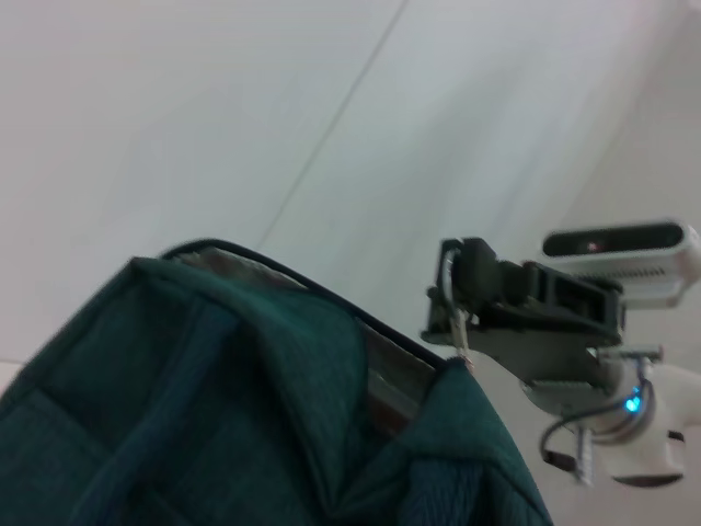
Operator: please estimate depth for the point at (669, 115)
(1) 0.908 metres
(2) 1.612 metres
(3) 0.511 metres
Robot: (2)
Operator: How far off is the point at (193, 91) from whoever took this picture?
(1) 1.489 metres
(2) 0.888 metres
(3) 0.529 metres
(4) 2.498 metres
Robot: (3)
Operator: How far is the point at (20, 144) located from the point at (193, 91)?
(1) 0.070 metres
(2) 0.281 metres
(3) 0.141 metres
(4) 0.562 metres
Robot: (3)
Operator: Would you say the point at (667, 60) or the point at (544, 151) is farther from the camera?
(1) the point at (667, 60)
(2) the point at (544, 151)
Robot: (1)
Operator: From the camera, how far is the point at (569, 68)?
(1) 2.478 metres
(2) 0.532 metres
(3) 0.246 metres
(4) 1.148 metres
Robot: (4)
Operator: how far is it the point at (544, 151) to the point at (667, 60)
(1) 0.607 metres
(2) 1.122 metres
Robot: (1)
